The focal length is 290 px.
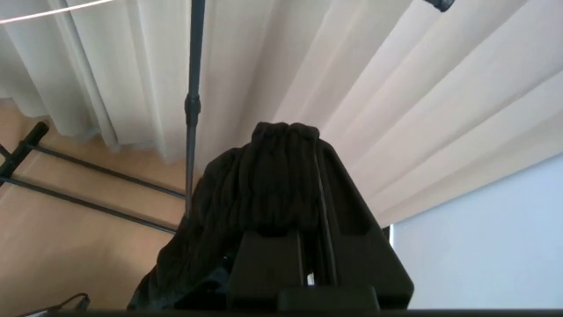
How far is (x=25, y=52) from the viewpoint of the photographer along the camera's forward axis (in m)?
0.91

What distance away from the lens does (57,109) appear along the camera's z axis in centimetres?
115.6

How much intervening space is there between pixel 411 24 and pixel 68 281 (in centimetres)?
137.7

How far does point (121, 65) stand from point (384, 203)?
118.0cm

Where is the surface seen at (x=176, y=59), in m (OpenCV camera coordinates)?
(-0.326, -0.308, 0.894)

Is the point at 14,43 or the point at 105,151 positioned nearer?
the point at 14,43

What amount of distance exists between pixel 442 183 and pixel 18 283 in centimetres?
157.8

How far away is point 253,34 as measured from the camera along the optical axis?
766 millimetres

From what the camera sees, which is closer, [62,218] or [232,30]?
[232,30]

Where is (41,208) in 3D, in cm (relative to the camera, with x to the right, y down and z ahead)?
(-96.6, 20.4, 114.5)

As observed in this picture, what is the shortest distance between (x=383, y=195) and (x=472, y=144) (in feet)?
1.48

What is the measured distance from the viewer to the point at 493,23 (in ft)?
1.81

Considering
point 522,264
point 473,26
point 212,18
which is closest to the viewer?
point 473,26

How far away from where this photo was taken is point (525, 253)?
80.9 centimetres

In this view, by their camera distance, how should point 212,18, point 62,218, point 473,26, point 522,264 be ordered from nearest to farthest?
point 473,26 → point 212,18 → point 522,264 → point 62,218

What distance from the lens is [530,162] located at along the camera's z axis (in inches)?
33.36

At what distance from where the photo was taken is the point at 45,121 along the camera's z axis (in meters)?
1.31

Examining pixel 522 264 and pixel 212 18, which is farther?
pixel 522 264

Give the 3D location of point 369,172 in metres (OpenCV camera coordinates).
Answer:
(0.346, 0.055, 1.123)

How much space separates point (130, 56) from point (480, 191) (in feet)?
4.22

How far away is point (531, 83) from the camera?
0.65m

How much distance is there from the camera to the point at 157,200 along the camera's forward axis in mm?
1292

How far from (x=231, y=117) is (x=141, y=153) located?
1.977 feet
